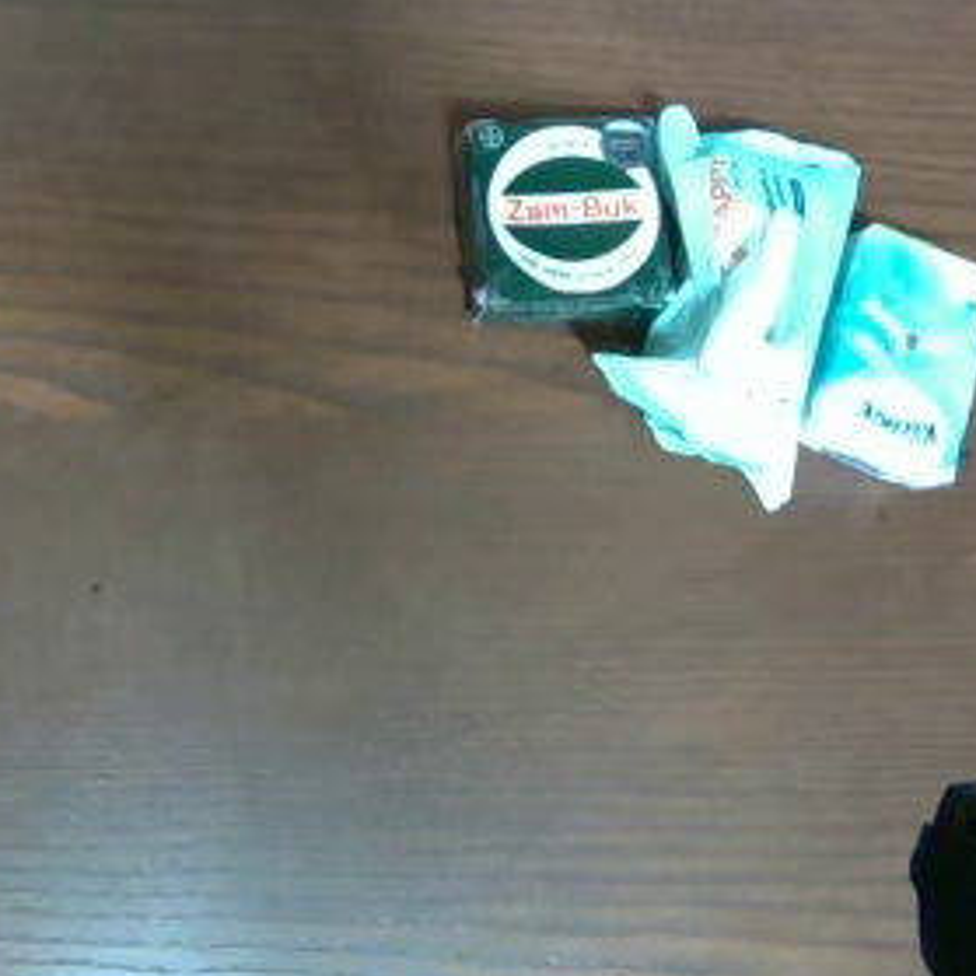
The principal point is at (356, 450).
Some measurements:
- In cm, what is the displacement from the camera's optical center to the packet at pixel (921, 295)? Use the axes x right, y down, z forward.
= (18.2, -5.0, 36.4)
